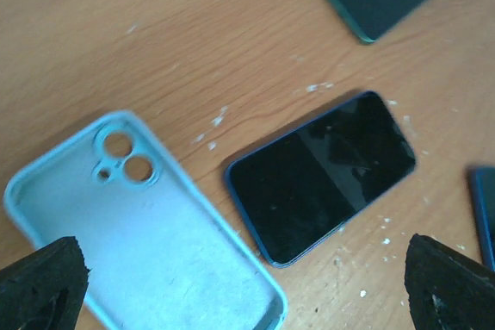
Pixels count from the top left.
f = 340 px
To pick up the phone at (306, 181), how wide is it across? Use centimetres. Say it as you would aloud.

Seven centimetres.

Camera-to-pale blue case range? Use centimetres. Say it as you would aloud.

Eighteen centimetres.

